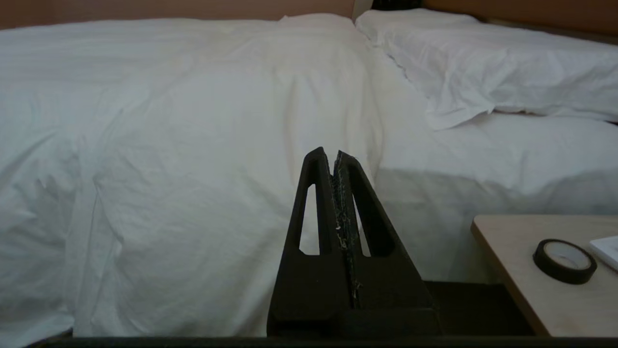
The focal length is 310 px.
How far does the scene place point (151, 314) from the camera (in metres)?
0.430

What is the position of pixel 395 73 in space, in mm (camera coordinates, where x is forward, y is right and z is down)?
(836, 229, -271)

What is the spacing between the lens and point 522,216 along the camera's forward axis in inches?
17.75

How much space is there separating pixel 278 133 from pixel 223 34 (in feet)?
3.533

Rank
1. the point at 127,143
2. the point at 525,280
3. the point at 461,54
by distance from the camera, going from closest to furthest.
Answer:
1. the point at 525,280
2. the point at 127,143
3. the point at 461,54

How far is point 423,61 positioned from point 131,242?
70.3 centimetres

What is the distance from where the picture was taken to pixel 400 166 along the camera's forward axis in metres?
0.473

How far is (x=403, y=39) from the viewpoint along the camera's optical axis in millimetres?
956

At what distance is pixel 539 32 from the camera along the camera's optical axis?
87.4cm

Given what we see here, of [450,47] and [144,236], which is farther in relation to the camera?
[450,47]

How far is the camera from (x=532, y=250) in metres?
0.390

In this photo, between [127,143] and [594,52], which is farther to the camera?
[594,52]

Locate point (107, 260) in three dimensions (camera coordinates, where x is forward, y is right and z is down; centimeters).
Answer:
(47.2, -30.7, 12.9)

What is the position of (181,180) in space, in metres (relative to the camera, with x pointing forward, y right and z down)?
(0.409, -0.167, 0.007)

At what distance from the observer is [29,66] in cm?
75.6

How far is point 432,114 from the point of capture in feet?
1.828

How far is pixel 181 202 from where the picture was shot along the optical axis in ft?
1.331

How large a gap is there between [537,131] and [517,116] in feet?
0.171

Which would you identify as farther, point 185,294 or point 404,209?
point 404,209

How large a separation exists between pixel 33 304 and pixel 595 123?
1049 millimetres

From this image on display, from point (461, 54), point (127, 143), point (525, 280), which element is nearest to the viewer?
point (525, 280)

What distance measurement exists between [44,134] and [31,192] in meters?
0.095

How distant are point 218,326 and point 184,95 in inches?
13.10
